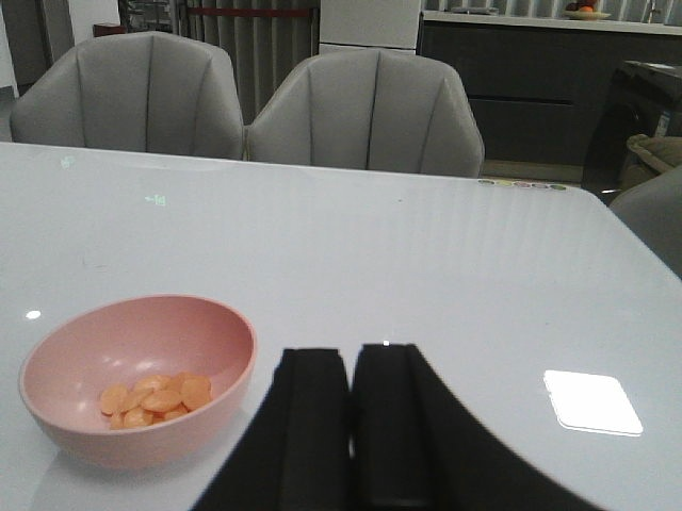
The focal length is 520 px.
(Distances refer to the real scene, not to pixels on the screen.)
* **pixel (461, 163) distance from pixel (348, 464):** 985 millimetres
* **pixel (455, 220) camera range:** 694 millimetres
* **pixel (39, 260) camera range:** 543 millimetres
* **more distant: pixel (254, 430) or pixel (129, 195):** Pixel (129, 195)
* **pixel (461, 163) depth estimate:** 1021 millimetres
